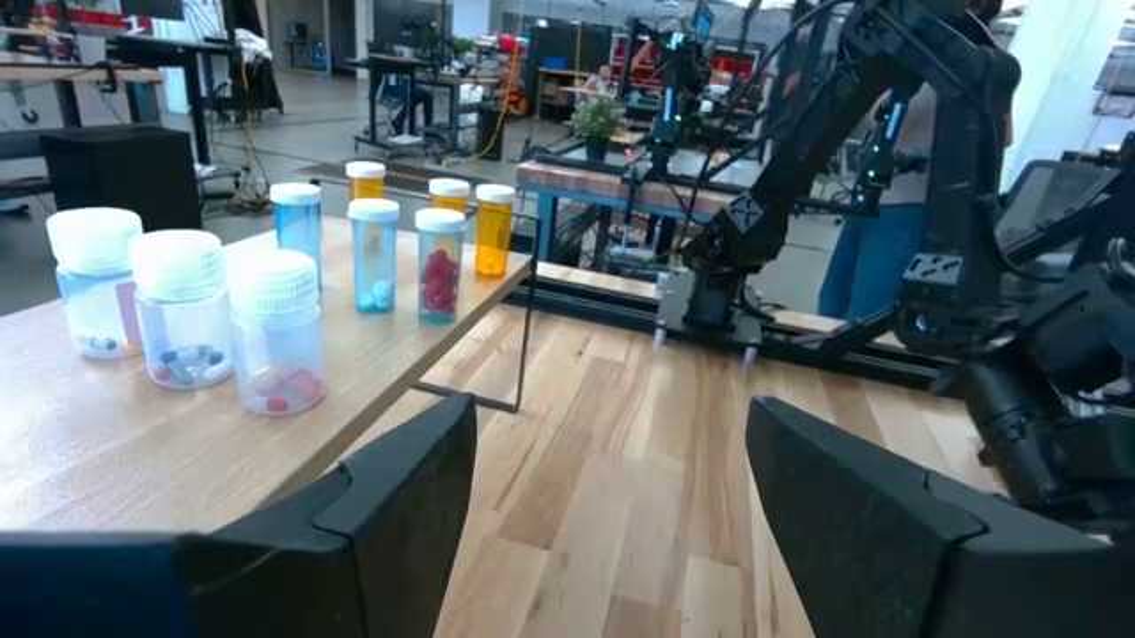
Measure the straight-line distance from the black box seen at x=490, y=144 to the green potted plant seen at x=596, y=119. Approximately 3.782 meters.
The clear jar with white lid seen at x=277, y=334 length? My estimate is 0.068 meters.
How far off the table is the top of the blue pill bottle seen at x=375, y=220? It reaches 0.206 meters.
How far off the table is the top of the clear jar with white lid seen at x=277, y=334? Its top is 0.206 meters up.
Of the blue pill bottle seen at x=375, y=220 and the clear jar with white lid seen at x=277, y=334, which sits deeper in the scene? Farther: the blue pill bottle
